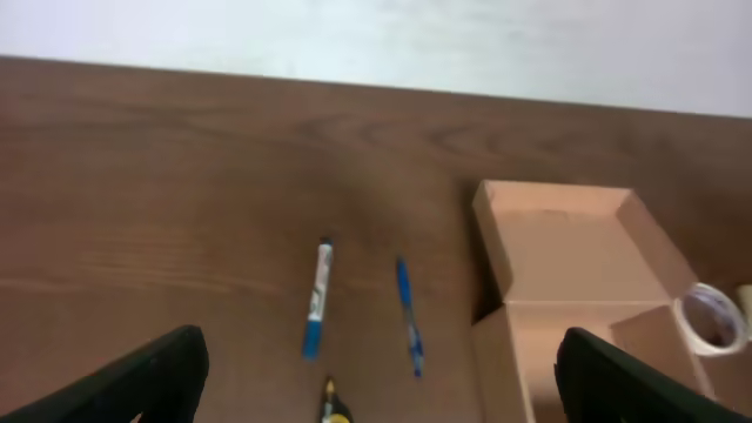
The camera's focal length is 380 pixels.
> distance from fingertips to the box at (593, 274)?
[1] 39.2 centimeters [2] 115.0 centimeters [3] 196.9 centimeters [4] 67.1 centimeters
1
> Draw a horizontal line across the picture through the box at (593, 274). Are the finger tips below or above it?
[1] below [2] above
1
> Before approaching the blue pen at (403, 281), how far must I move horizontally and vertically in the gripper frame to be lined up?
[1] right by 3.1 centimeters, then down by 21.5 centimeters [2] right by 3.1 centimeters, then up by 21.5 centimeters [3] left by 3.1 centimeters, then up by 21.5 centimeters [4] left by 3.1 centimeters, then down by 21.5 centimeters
1
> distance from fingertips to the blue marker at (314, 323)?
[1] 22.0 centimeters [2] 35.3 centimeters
2
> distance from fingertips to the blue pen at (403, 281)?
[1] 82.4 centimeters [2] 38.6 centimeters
2
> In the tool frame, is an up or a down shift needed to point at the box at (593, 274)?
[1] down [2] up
1
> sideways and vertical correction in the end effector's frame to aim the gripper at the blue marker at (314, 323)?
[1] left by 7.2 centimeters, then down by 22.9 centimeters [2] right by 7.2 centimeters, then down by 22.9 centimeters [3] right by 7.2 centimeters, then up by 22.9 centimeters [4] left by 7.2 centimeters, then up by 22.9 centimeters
1
